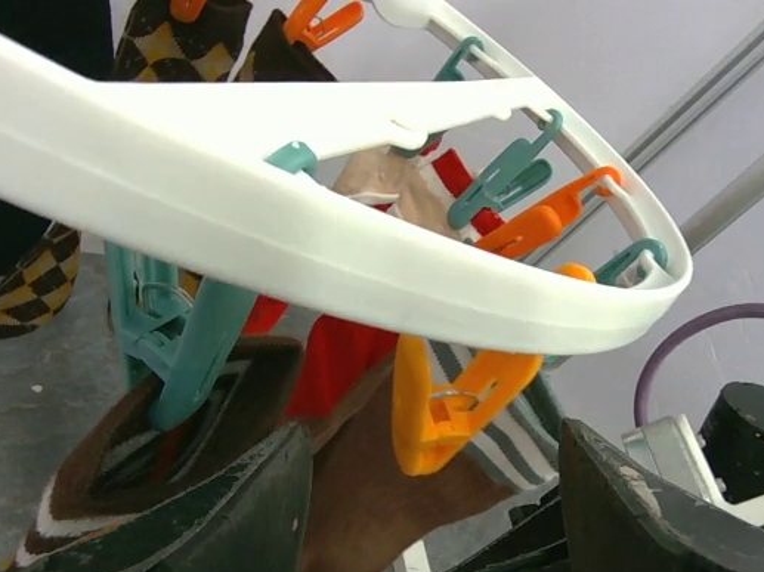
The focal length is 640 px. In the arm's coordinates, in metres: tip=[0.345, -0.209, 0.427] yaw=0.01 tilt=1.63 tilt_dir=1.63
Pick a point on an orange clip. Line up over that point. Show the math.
Orange clip: at (442, 413)
Spot straight below the gripper: (433, 436)
Offset right in the picture: about 0.015 m
Offset up in the picture: about 0.024 m
Picture right, in the arm's axes = (cos(yaw), sin(yaw)) = (cos(0.01), sin(0.01)) = (1.000, 0.010)
Picture up, in the arm's axes = (-sin(yaw), cos(yaw)) = (-0.010, 1.000)
Move = offset right * picture right + offset up * picture up = 0.015 * (1.000, 0.010) + 0.024 * (-0.010, 1.000) = (0.015, 0.024) m
Target = tip + move = (0.345, -0.209) + (0.015, 0.024) = (0.360, -0.185) m
Distance to move = sqrt(0.015^2 + 0.024^2) = 0.028 m
Lined up to begin with (within 0.02 m)? 0.028 >= 0.02, so no
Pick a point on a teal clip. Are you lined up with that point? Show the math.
Teal clip: at (516, 173)
Spot straight below the gripper: (433, 436)
Offset right in the picture: about 0.058 m
Offset up in the picture: about 0.194 m
Picture right, in the arm's axes = (cos(yaw), sin(yaw)) = (cos(0.01), sin(0.01)) = (1.000, 0.010)
Picture up, in the arm's axes = (-sin(yaw), cos(yaw)) = (-0.010, 1.000)
Move = offset right * picture right + offset up * picture up = 0.058 * (1.000, 0.010) + 0.194 * (-0.010, 1.000) = (0.056, 0.195) m
Target = tip + move = (0.345, -0.209) + (0.056, 0.195) = (0.401, -0.014) m
Distance to move = sqrt(0.056^2 + 0.195^2) = 0.203 m
Lined up (within 0.02 m)? 0.203 >= 0.02, so no
